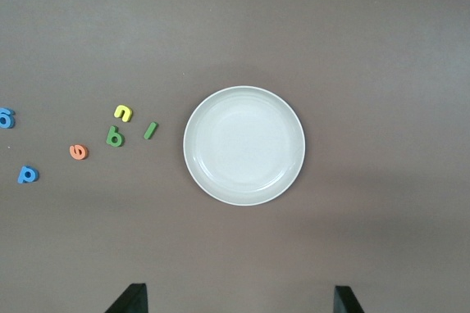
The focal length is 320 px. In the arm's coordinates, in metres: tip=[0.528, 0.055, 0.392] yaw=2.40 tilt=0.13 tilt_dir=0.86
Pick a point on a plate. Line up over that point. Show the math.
Plate: at (244, 145)
Where the gripper would land: (254, 157)
Offset right in the image: about -0.016 m
Offset up in the image: about 0.022 m
Image right, in the arm's axes = (cos(yaw), sin(yaw)) = (cos(2.40), sin(2.40)) = (-0.737, 0.675)
Image up, in the arm's axes = (-sin(yaw), cos(yaw)) = (-0.675, -0.737)
Move = offset right * image right + offset up * image up = -0.016 * (-0.737, 0.675) + 0.022 * (-0.675, -0.737) = (-0.003, -0.027) m
New position = tip + move = (0.528, 0.055) + (-0.003, -0.027) = (0.525, 0.028) m
Length of the move = sqrt((-0.003)^2 + (-0.027)^2) = 0.027 m
Lined up to begin with (within 0.02 m)? 0.027 >= 0.02, so no
